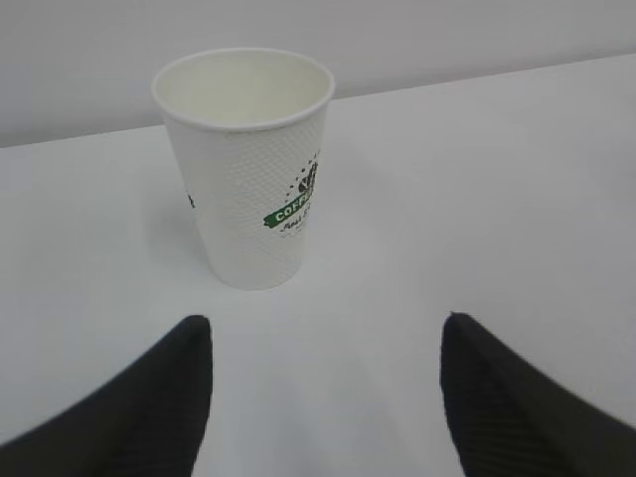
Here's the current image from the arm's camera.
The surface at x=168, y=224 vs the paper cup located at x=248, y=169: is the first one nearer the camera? No
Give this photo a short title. Gripper Facing a Lone Coffee Cup
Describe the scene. A paper coffee cup stands upright on a plain, pale surface. Two dark, blurry gripper fingers reach in from the bottom corners of the view. Nothing else is on the surface in view.
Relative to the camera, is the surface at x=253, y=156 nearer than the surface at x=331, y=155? Yes
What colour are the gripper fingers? The gripper fingers are black.
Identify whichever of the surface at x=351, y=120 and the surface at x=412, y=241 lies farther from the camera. surface at x=351, y=120
